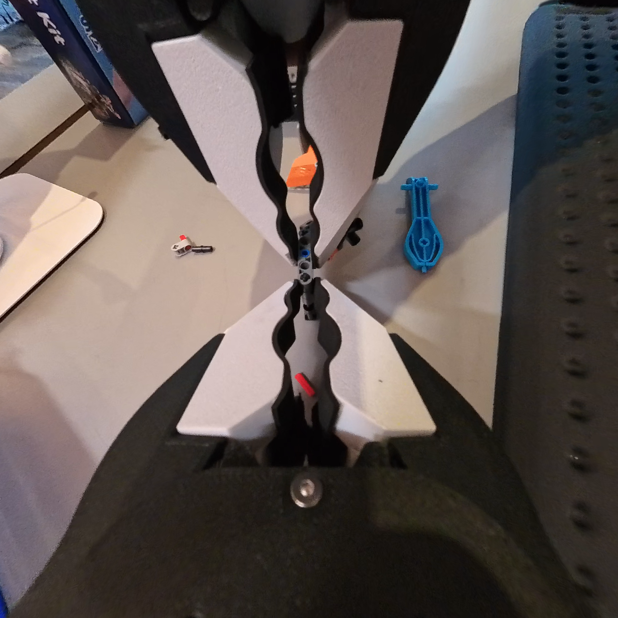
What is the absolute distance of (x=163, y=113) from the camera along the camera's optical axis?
0.264 feet

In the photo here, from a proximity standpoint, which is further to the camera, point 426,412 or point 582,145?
point 582,145

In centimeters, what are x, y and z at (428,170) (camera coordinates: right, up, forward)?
(10.7, 12.4, 23.2)

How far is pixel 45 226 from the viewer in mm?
244

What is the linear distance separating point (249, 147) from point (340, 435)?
96 millimetres

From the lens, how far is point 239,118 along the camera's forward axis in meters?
0.080

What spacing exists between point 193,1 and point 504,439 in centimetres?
20.0

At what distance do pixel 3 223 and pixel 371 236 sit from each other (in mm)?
350

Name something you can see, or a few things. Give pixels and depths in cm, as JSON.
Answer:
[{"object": "pale grey table", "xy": [110, 334], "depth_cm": 19.0}, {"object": "black pin", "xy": [203, 249], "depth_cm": 21.2}, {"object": "rounded white board", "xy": [43, 230], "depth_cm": 24.2}]

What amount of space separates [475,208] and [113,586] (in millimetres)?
264

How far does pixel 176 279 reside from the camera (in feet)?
0.676

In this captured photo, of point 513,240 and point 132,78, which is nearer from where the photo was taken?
point 132,78

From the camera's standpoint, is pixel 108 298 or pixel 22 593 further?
pixel 108 298

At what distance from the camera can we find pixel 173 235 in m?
0.228

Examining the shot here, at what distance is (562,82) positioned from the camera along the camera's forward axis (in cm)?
23.5

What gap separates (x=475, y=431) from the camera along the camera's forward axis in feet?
0.206

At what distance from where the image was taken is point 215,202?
241 mm

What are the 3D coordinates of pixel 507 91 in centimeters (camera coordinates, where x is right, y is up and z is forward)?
(20.7, 22.7, 27.0)
